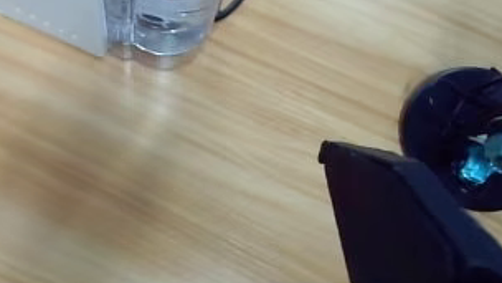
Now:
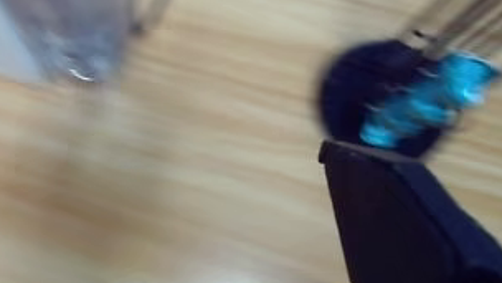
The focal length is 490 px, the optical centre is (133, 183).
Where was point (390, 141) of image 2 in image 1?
[488, 182]
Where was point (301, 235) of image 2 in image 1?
hidden
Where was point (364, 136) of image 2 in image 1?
[457, 172]
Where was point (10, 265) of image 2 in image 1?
[36, 251]
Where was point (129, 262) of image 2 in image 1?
[171, 270]
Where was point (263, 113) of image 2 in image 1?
[344, 128]
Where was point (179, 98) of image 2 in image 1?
[252, 97]
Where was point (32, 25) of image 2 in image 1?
out of view
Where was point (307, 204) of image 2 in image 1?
hidden
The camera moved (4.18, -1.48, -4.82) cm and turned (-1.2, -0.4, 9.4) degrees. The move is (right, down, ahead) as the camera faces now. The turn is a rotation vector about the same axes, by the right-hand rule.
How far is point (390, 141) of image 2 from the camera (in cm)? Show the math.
In image 1: (488, 182)
Lens distortion: small
Without the rotation = (488, 182) rotated by (1.2, 0.4, -9.4) degrees = (488, 113)
Shift in x = 488 − 390 = 98 px
Pixels from centre = 488 − 133 = 355 px
Depth = (focal length × move right − pixels from centre × move ahead) ÷ shift = (490 × 4.18 − 355 × (-4.82)) ÷ 98 = (2048.2 − (-1711.1)) ÷ 98 = 3759.3 ÷ 98 = 38.4 cm
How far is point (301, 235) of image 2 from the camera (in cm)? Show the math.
In image 1: hidden, so can't triangulate
Depth by eye ≈ 39.9 cm
